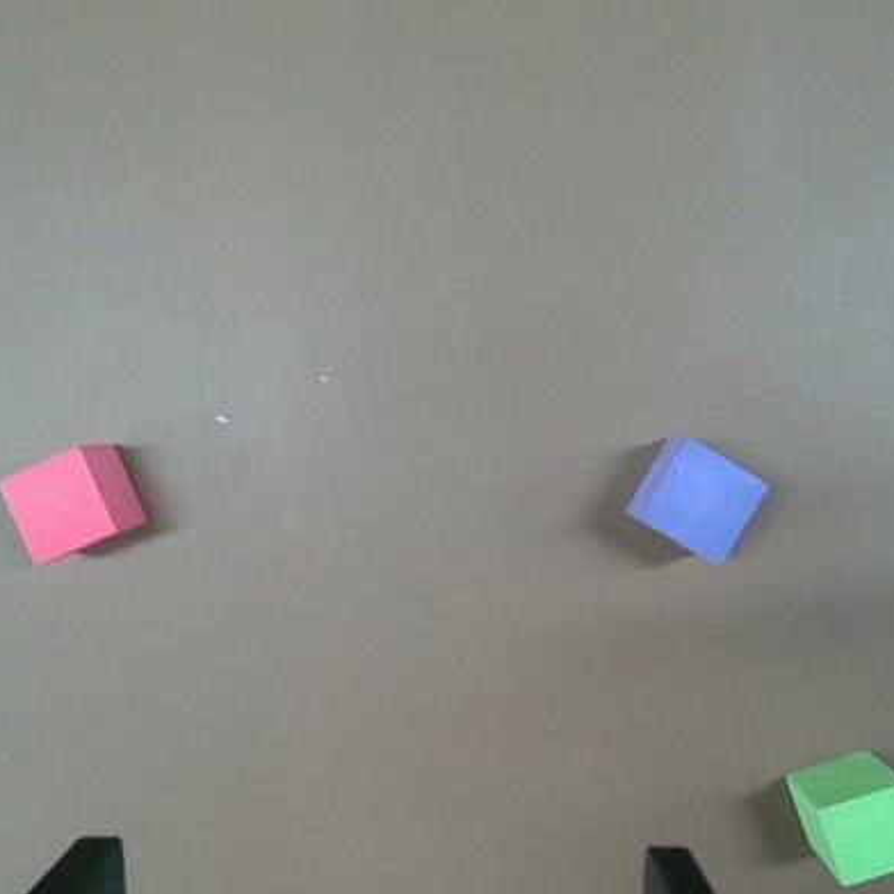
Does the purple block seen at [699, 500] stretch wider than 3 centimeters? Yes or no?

Yes

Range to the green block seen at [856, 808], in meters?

Maybe 0.581 meters.

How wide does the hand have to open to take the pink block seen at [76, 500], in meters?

Roughly 0.079 meters.

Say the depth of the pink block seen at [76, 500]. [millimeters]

That's 561 millimeters.

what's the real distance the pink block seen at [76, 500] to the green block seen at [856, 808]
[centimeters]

Just about 54.6 centimeters.

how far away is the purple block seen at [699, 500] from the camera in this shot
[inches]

That's 21.9 inches.

